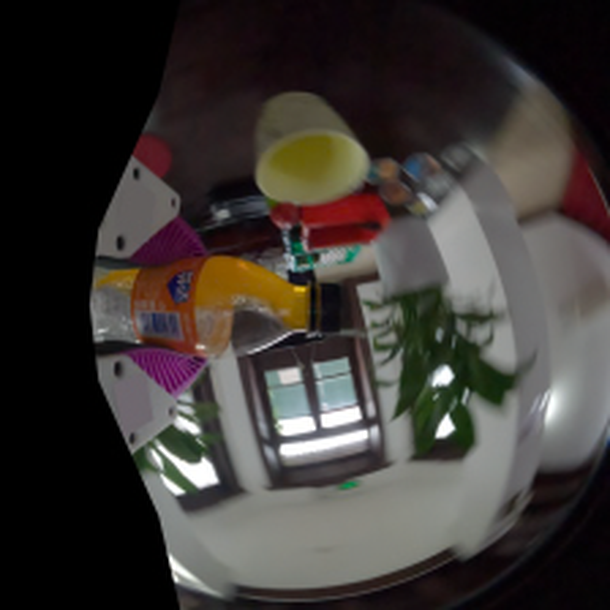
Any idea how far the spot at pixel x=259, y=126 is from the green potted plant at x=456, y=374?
51.8 cm

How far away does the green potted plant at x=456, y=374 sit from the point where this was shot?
40.3 cm

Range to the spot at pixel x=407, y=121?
19.9 cm

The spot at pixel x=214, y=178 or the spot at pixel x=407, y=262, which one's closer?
the spot at pixel x=214, y=178

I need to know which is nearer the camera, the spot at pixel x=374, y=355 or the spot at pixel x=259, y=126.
the spot at pixel x=259, y=126

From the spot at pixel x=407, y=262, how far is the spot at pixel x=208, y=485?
387.4 cm

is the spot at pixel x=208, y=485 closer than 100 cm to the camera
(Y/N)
N

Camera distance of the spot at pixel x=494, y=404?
39.1 cm

